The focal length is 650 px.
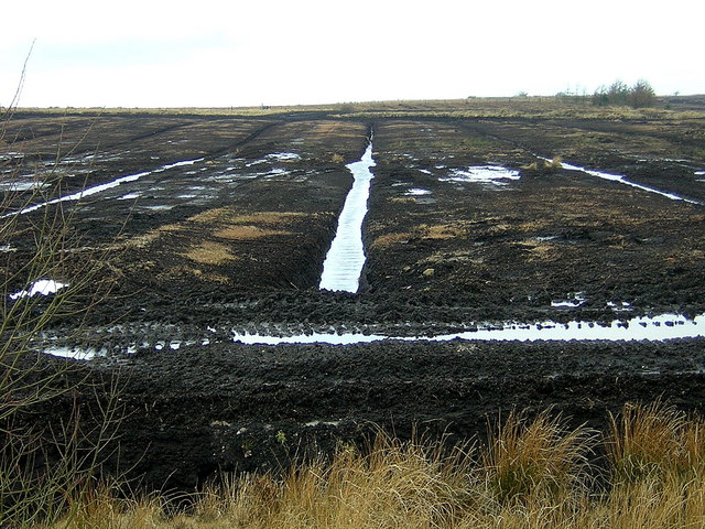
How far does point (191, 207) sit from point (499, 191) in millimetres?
12129

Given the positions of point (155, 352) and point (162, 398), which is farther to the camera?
point (155, 352)

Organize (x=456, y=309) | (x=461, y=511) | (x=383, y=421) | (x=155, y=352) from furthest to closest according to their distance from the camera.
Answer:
(x=456, y=309)
(x=155, y=352)
(x=383, y=421)
(x=461, y=511)

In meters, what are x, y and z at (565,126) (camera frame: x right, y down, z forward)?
(19.27, -12.50, 58.53)

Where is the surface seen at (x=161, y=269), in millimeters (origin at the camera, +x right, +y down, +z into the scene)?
(-4315, 112, 14617)

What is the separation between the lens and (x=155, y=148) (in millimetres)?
44312

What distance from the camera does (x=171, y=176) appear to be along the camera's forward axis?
103 feet

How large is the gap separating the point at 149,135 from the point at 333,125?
741 inches

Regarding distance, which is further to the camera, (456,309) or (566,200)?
(566,200)

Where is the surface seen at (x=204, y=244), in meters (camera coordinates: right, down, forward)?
(-3.99, -0.55, 17.44)

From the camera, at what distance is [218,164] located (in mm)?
35969

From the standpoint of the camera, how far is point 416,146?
1725 inches

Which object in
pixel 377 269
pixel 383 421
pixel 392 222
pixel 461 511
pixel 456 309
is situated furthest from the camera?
pixel 392 222

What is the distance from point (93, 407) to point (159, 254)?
8110mm

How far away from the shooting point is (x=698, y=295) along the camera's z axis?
1260 cm

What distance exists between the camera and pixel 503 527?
4.90 meters

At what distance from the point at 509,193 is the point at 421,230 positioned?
7838 mm

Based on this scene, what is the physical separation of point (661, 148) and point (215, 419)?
38.6m

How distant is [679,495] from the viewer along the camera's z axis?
5.28 meters

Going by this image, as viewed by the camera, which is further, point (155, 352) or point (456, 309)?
point (456, 309)

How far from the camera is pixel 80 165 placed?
110 feet

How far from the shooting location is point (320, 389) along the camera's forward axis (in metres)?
8.45

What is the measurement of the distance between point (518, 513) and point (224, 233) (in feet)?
49.0
